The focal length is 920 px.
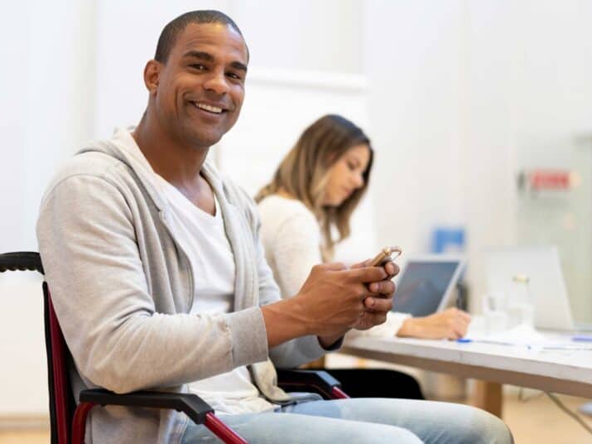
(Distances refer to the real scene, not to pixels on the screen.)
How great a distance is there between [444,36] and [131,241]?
18.9ft

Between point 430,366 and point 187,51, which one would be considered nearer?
point 187,51

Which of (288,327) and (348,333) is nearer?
(288,327)

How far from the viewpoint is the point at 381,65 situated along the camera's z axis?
22.1ft

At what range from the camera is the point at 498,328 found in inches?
99.4

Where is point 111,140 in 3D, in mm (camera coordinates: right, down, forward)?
(-350, -155, 1743)

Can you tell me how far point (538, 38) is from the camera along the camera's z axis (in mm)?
6910

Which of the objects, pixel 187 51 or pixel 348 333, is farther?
pixel 348 333

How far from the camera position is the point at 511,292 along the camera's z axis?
2.88 m

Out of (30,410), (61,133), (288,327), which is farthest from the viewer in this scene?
(61,133)

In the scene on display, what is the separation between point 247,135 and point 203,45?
11.3 ft

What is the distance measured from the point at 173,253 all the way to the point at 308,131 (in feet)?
4.50

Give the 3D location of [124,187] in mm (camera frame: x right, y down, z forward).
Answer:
(-299, -60, 1604)

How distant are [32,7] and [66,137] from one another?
2.82ft

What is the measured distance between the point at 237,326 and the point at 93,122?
14.9ft

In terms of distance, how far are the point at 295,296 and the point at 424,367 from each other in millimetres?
823

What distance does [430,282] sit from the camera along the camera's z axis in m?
2.91

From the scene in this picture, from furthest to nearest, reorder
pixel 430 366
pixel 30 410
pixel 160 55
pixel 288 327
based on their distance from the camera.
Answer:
pixel 30 410 > pixel 430 366 > pixel 160 55 > pixel 288 327

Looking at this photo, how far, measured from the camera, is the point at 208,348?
4.79 ft

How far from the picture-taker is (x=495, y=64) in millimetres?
6868

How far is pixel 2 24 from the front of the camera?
19.1 ft

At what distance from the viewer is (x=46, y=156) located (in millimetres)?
5884

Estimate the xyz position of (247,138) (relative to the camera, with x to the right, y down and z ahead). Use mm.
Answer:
(-273, -465, 5158)
